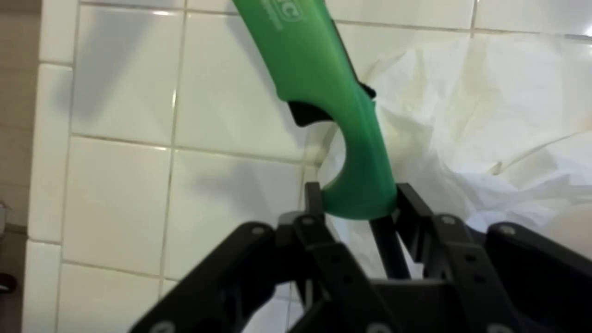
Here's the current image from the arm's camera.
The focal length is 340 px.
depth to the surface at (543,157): 0.24 m
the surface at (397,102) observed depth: 0.25 m
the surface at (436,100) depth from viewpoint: 0.25 m
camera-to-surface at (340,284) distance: 0.09 m
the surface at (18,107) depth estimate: 1.26 m
